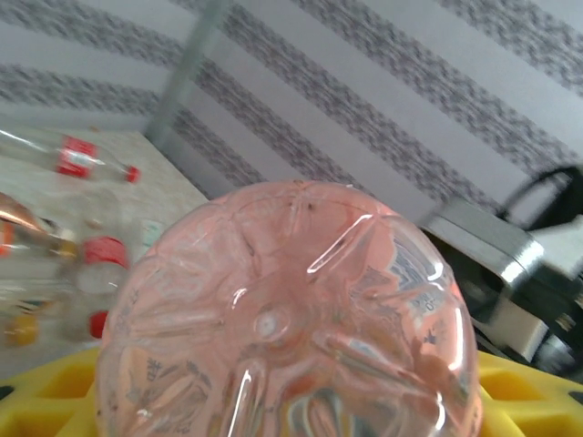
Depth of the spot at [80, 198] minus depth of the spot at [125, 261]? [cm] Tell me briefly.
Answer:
About 12.2 centimetres further away.
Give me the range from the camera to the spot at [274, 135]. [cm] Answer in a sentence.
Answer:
I'd estimate 80.3 centimetres.
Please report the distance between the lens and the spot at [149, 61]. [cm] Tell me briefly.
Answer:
Somewhere near 78.1 centimetres.
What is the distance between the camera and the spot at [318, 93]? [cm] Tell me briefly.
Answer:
Roughly 74.1 centimetres from the viewpoint.
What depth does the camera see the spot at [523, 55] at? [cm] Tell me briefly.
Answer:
58.2 centimetres.
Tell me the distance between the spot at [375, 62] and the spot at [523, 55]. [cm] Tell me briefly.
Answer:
About 24.2 centimetres, straight-line.
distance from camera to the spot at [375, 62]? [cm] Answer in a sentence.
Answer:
That's 68.1 centimetres.
